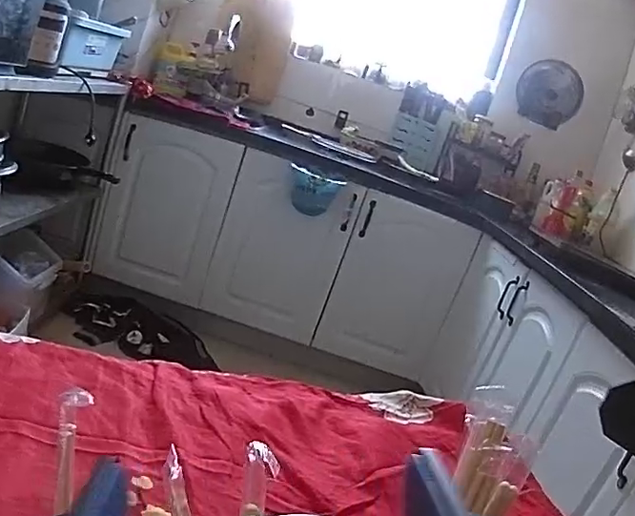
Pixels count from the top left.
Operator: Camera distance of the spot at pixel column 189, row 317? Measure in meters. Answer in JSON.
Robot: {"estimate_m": 2.06}
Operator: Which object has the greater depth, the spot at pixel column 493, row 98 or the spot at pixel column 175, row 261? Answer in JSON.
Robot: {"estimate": "spot at pixel column 493, row 98"}
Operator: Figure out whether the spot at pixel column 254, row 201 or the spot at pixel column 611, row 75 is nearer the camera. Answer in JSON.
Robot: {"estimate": "spot at pixel column 254, row 201"}
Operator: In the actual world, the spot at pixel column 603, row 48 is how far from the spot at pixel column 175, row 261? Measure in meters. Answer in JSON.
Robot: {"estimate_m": 2.02}
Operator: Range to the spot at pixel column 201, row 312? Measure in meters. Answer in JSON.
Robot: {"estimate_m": 2.06}
